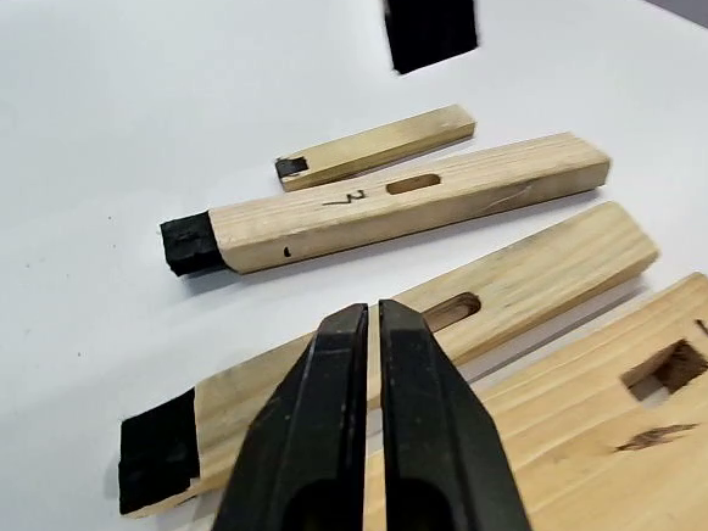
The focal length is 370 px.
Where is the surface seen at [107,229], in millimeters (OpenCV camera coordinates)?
(-143, -20, 223)

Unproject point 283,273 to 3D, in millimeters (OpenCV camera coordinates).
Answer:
(-37, 4, 195)

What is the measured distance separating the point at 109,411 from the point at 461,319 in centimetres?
15.5

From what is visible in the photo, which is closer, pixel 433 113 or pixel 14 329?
pixel 14 329

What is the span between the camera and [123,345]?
17.5 centimetres

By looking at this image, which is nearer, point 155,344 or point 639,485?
point 639,485

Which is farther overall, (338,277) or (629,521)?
(338,277)

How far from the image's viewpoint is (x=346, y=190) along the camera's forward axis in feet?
0.67

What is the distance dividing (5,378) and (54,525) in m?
0.07

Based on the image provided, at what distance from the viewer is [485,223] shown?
208 millimetres

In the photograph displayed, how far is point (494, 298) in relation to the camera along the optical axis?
0.16 meters

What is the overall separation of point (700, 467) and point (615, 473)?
27 millimetres

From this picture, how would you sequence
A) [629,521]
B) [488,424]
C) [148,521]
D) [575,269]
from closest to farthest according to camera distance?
[488,424], [629,521], [148,521], [575,269]

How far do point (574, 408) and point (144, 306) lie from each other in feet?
0.63

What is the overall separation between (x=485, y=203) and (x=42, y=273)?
9.55 inches

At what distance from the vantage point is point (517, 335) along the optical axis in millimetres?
158

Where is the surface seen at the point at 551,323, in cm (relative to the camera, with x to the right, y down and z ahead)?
(9.1, 2.7, 16.7)

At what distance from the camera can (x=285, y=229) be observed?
0.619 ft

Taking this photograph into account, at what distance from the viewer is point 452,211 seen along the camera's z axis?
20.1 centimetres

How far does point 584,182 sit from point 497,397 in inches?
5.89

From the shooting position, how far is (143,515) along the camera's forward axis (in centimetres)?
12.4

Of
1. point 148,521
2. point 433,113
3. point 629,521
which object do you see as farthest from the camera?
point 433,113

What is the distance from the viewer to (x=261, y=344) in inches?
6.71
